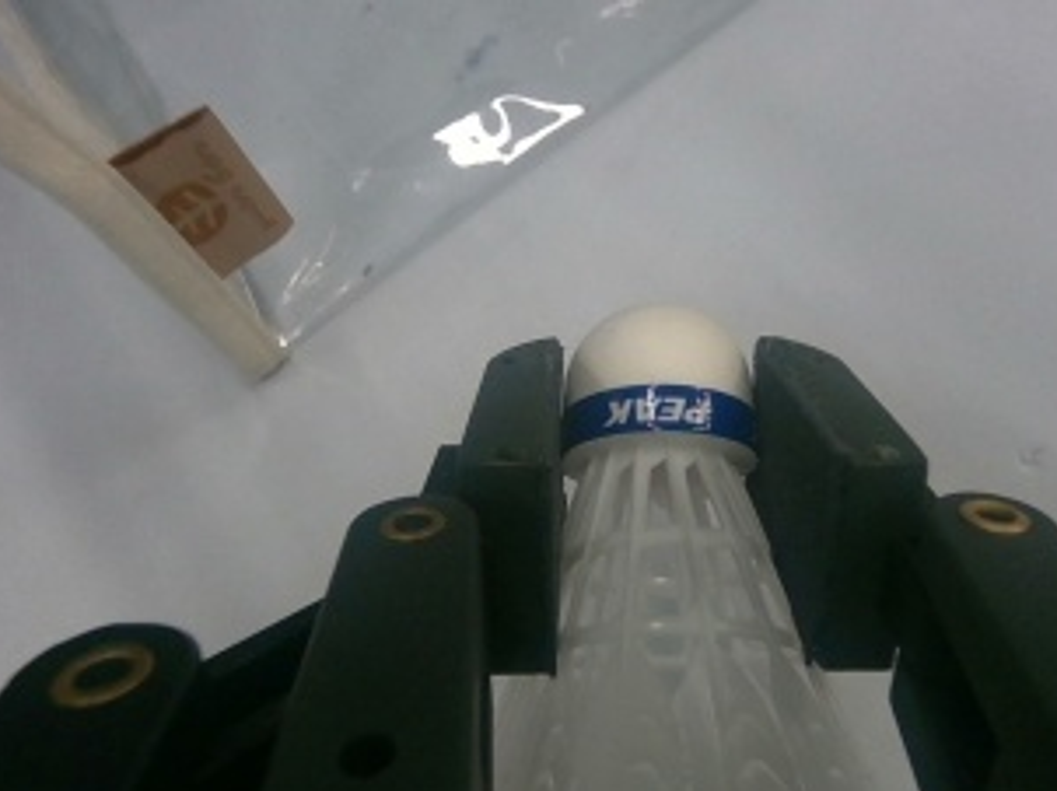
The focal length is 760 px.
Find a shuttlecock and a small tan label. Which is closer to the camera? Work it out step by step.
Shuttlecock: at (652, 526), depth ≈ 9.1 cm
Small tan label: at (201, 187), depth ≈ 12.7 cm
Depths: 9.1 < 12.7
Answer: shuttlecock
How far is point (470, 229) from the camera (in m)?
0.171
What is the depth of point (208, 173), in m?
0.126
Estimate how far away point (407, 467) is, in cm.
15.6
